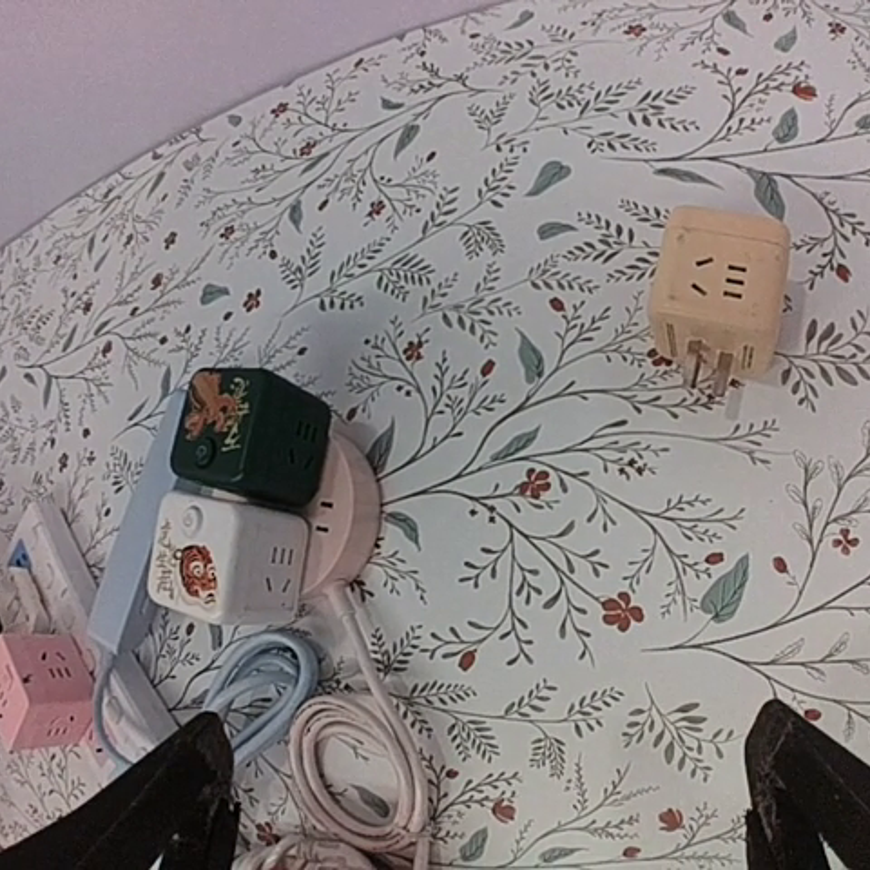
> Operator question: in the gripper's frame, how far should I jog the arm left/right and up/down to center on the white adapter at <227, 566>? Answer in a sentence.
The sideways and vertical offset from the gripper's axis to the white adapter at <227, 566> is 4.4 inches left and 2.8 inches down.
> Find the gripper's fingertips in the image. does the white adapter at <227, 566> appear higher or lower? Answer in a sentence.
In the image, the white adapter at <227, 566> appears higher than the gripper's fingertips.
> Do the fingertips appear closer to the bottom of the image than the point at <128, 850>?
No.
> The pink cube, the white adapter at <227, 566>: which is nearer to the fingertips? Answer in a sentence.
Given the pink cube and the white adapter at <227, 566>, the closer one to the gripper is the white adapter.
